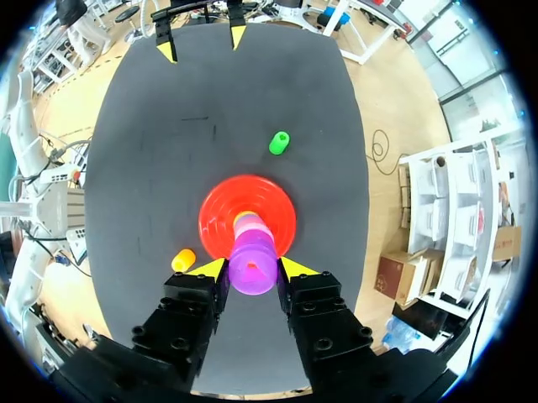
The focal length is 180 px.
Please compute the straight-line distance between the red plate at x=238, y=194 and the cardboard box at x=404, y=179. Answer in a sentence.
A straight line from the red plate at x=238, y=194 to the cardboard box at x=404, y=179 would be 1.554 m long.
